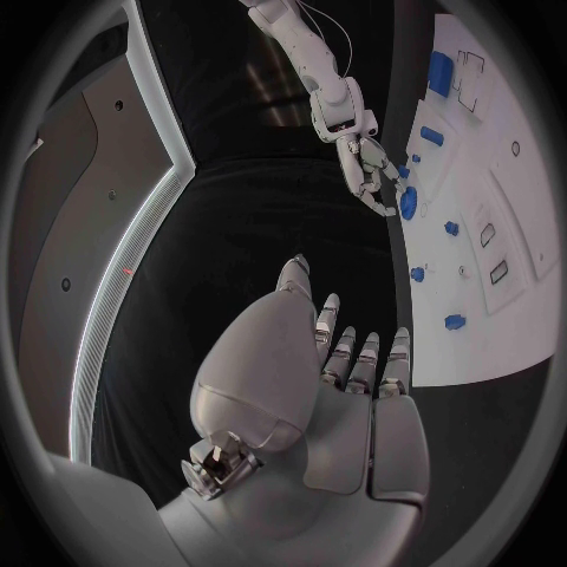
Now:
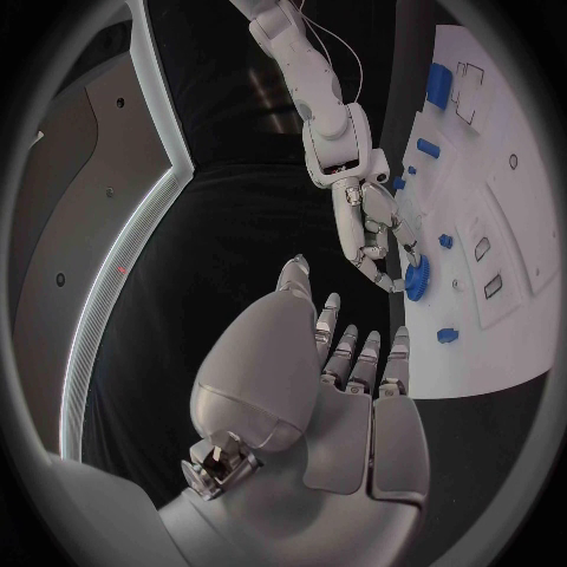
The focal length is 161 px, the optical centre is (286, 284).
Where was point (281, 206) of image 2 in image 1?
[284, 199]
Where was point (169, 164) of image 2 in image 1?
[170, 163]
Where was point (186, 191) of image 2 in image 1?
[188, 189]
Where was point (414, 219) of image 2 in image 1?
[419, 206]
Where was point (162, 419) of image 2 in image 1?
[170, 417]
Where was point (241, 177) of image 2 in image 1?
[243, 172]
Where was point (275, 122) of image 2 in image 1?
[275, 115]
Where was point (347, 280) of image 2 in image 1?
[353, 271]
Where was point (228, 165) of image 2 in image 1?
[229, 161]
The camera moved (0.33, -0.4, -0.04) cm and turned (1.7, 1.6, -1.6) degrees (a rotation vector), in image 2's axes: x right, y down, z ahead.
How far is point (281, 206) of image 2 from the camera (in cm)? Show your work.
Same point in image 1: (284, 199)
Lens distortion: too large to triangulate
Estimated depth ~ 74.4 cm
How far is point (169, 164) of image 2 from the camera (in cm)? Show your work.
Same point in image 1: (170, 163)
Lens distortion: too large to triangulate
Estimated depth ~ 71.1 cm
